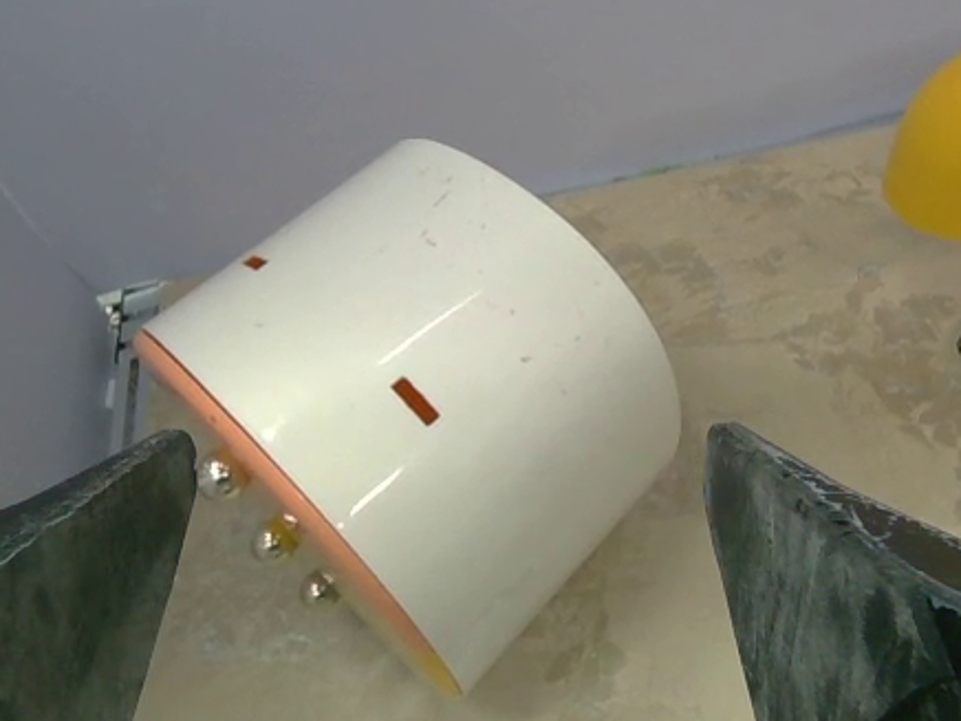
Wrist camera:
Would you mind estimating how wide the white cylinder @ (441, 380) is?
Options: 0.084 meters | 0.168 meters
0.168 meters
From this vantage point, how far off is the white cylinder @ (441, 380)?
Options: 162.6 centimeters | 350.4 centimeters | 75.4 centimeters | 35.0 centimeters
35.0 centimeters
